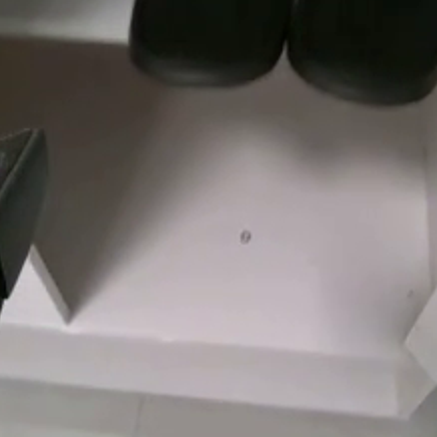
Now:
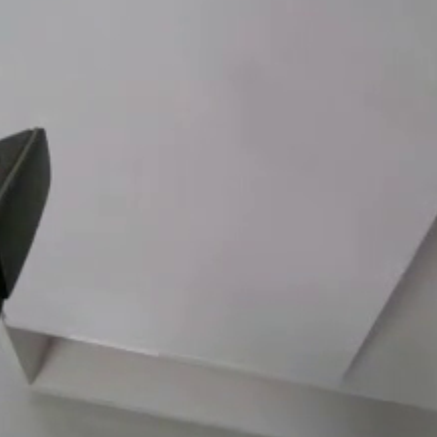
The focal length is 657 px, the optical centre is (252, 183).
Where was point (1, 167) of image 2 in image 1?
on the gripper
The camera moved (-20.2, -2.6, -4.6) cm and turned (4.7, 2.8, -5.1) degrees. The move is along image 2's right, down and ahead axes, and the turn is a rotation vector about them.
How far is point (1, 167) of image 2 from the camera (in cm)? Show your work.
Match in image 1: it moves with the camera, so can't triangulate
Depth ≈ 10.8 cm
